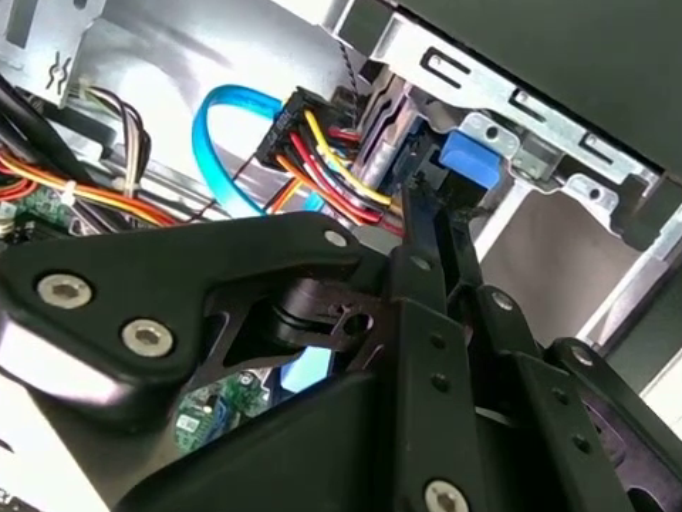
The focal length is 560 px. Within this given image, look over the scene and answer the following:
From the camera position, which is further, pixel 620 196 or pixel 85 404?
pixel 620 196

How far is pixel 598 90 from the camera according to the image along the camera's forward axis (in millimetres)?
130

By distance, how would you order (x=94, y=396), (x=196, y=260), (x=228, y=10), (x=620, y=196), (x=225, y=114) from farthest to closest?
1. (x=225, y=114)
2. (x=228, y=10)
3. (x=620, y=196)
4. (x=196, y=260)
5. (x=94, y=396)

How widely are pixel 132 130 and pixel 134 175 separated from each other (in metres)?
0.021

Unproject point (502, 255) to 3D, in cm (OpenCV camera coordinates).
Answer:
(8.6, 0.0, 29.4)

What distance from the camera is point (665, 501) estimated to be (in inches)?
3.52

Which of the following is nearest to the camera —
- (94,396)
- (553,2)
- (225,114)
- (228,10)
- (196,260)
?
(94,396)

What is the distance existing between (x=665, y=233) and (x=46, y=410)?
0.154 meters

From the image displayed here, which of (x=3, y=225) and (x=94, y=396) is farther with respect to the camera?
(x=3, y=225)

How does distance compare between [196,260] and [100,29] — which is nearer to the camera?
[196,260]

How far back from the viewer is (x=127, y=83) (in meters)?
0.303

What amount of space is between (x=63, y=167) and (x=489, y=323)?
18.2cm

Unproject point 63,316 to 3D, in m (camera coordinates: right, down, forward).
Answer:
(-0.033, 0.007, 0.069)

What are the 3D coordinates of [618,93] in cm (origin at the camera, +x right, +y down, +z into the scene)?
(6.6, -3.9, 13.0)

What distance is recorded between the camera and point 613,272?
17.0cm

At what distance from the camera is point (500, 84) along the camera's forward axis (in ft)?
0.440

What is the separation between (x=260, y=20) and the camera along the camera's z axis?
288mm

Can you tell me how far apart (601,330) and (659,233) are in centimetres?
3.4

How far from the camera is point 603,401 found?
10.2cm

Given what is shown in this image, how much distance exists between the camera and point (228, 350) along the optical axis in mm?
104

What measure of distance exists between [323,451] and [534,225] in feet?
0.739

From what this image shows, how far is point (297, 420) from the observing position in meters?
0.074

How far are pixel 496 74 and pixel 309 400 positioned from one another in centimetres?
9.4
